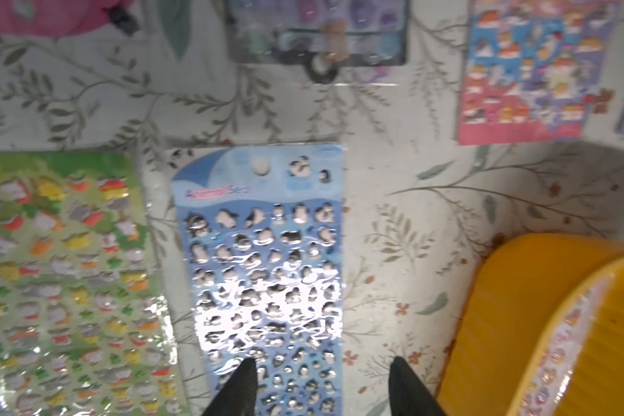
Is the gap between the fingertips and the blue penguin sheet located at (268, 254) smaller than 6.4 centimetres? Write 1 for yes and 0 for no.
0
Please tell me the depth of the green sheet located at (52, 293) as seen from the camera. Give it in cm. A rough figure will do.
14 centimetres
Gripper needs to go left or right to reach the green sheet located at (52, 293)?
left
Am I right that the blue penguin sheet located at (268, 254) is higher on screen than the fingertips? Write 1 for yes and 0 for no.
1
